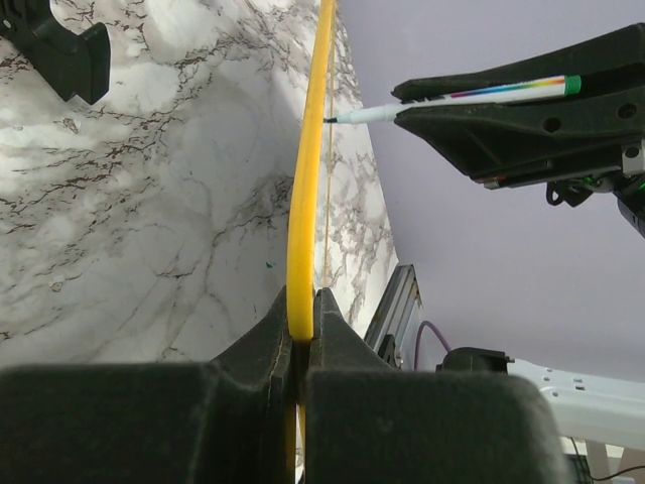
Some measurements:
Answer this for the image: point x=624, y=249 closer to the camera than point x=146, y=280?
no

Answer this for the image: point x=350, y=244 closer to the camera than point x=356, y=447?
no

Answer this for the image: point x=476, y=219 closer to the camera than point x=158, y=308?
no

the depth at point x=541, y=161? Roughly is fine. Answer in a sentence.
I'd estimate 23 centimeters.

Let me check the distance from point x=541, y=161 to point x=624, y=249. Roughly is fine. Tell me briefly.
Roughly 51 centimeters in a straight line.

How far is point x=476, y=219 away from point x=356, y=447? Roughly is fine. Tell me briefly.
68 centimeters or so.

